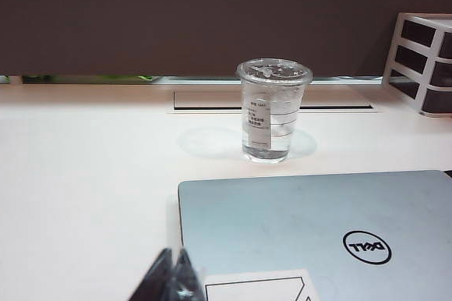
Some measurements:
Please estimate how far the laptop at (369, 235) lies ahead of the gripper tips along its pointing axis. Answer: Roughly 17.2 cm ahead of the tips.
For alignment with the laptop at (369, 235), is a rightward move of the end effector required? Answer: yes
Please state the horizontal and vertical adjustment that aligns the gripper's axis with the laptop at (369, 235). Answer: It's 15.5 cm to the right and 17.0 cm down.
